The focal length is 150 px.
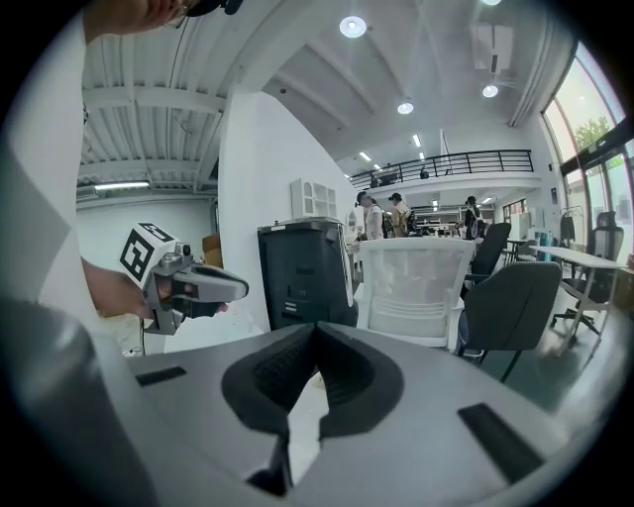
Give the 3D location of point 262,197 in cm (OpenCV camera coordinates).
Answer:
(-78.7, -77.2, 199.7)

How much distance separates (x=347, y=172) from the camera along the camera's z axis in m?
5.684

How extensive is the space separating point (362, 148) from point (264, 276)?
19.035ft

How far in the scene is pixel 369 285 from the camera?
0.660m

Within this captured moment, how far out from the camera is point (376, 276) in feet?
2.045

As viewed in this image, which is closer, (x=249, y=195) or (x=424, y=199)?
(x=249, y=195)

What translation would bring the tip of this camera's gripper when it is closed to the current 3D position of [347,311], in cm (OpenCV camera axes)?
(26.0, 45.2, 108.8)

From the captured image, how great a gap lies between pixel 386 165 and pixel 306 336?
21.718 ft

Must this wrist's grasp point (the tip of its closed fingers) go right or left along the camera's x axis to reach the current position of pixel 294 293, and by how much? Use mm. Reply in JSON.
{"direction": "left", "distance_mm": 150}

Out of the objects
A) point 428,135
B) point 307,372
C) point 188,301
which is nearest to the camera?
point 307,372

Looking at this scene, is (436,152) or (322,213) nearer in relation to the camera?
(322,213)

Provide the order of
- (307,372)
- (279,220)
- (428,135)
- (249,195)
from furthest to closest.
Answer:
(428,135) → (279,220) → (249,195) → (307,372)

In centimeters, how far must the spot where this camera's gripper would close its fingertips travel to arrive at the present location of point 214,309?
19.5

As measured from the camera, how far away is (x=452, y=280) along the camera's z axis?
477 millimetres

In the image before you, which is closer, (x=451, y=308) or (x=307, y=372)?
(x=307, y=372)

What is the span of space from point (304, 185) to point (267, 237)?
1.580 meters

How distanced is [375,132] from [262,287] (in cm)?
609.3

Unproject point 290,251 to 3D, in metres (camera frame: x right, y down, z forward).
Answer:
(-0.177, -0.003, 0.990)

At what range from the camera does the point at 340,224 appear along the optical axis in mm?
1093

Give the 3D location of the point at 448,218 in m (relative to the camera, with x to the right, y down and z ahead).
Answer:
(5.128, -1.300, 4.674)

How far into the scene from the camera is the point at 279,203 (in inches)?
88.05

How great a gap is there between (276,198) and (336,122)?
4558 millimetres

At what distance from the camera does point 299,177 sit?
8.192ft

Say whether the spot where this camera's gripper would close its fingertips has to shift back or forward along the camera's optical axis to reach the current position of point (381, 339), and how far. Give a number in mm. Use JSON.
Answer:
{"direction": "back", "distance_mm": 30}

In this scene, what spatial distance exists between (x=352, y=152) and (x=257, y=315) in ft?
19.542

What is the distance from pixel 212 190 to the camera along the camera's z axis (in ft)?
10.561

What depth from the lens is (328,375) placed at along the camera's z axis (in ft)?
0.289
